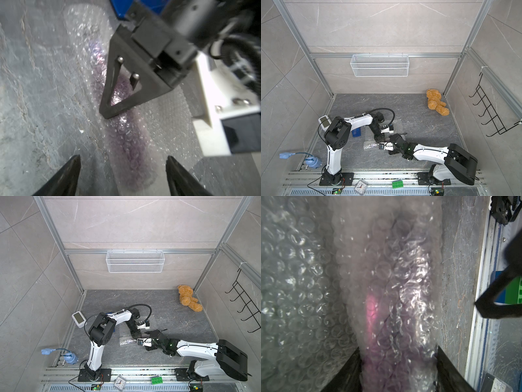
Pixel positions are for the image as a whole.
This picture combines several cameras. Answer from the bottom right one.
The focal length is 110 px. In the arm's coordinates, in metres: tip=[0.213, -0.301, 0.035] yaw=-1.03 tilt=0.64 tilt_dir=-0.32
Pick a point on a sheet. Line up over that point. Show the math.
Sheet: at (285, 281)
Spot straight below the gripper: (386, 339)
Error right in the image ≈ -0.075 m
Error up in the image ≈ 0.058 m
Image right, in the arm's axes = (cos(yaw), sin(yaw)) = (cos(-1.03), sin(-1.03)) = (0.515, -0.857)
Image up, in the arm's axes = (-sin(yaw), cos(yaw)) = (0.857, 0.515)
Move = error right × image right + error up × image up = -0.075 × (0.515, -0.857) + 0.058 × (0.857, 0.515) = (0.011, 0.094) m
Goal = tip + move = (0.213, -0.301) + (0.011, 0.094) = (0.224, -0.207) m
Length of the move = √(0.011² + 0.094²) = 0.095 m
Already lined up (within 0.02 m)? 0.095 ≥ 0.02, so no
